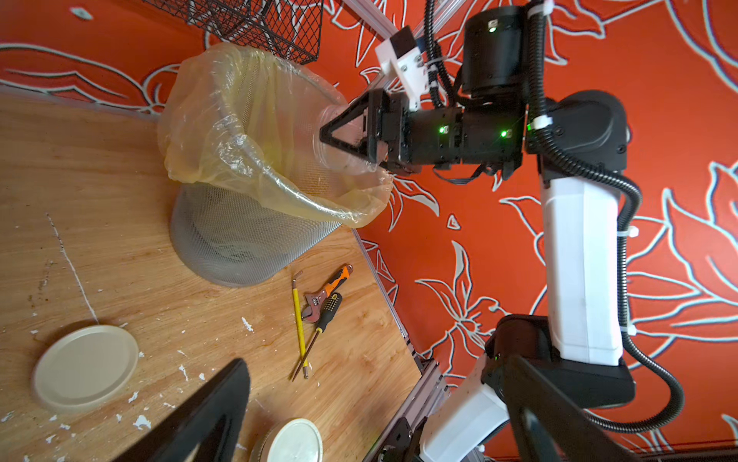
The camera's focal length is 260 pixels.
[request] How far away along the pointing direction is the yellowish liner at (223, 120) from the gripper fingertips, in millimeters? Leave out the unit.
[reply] 206
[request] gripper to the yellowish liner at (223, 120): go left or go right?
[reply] left
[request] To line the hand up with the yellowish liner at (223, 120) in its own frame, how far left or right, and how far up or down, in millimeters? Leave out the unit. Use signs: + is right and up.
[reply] -146, 58
